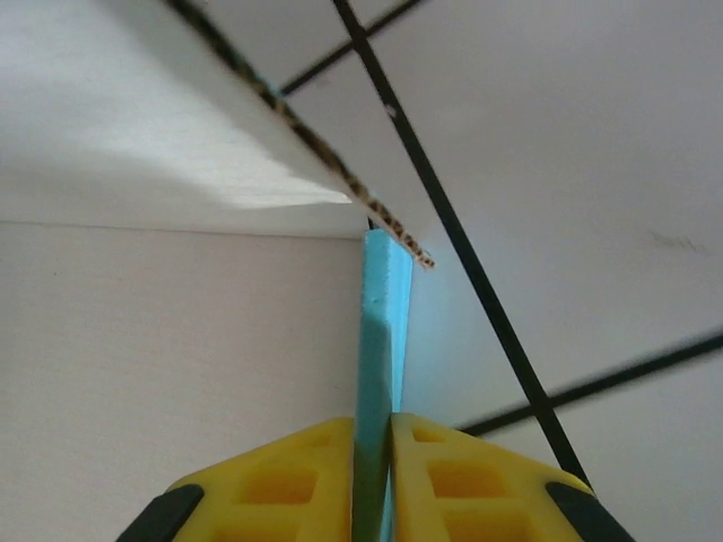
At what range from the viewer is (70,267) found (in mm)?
152

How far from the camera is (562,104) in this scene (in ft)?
0.318

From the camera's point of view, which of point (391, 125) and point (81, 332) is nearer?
point (391, 125)

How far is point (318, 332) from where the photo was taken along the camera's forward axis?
115mm

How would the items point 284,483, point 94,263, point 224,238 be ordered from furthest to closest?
point 94,263 → point 224,238 → point 284,483

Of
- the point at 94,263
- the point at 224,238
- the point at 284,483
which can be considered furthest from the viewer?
the point at 94,263

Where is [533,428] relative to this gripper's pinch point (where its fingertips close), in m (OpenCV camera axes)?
(0.035, -0.001, 0.003)

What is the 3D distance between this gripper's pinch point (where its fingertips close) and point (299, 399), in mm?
29

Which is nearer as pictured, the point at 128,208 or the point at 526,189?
the point at 526,189

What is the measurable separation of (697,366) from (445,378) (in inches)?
1.95

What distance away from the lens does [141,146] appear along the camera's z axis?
0.142 m

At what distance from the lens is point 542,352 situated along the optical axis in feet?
0.315

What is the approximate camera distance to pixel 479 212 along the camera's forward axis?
0.336 feet

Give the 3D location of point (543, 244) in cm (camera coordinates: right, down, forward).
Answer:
(4.0, -0.7, 9.7)

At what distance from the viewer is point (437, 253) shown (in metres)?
0.106

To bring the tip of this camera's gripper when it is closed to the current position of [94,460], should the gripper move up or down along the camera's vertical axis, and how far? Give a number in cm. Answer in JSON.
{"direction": "down", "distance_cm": 2.5}

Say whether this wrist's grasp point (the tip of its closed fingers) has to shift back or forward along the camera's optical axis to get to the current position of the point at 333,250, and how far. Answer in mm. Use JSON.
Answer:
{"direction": "forward", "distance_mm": 21}

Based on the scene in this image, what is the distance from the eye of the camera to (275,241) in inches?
4.74

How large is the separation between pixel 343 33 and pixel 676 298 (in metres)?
0.101

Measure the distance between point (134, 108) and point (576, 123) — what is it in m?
0.131

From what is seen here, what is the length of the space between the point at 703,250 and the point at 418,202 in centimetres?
5.9

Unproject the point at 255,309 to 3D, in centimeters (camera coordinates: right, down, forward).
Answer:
(-2.9, 0.9, 12.2)

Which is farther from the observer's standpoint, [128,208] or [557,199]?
[128,208]

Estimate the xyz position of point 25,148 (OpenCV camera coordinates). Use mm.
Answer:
(-124, -47, 163)

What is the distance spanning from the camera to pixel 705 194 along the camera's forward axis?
3.41 inches

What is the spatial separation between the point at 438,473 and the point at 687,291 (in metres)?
0.062
